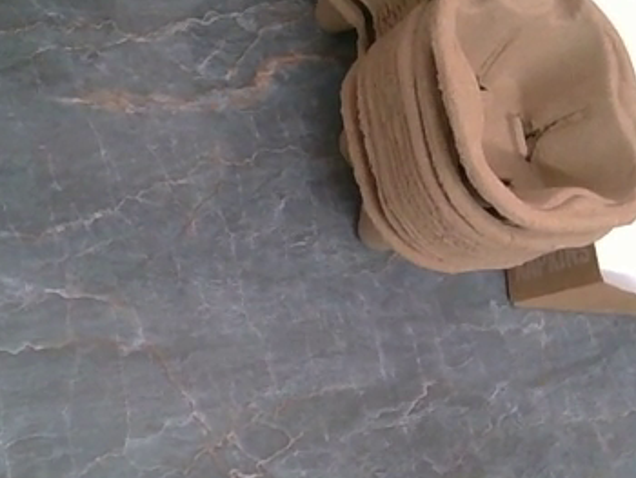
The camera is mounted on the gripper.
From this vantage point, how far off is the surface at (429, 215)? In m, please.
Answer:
0.270 m
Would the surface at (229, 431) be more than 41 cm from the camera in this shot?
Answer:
no
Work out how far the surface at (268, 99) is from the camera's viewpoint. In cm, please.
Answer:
33.8 cm
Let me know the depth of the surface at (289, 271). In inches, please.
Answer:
12.6 in
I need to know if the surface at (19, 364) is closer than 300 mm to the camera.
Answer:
yes
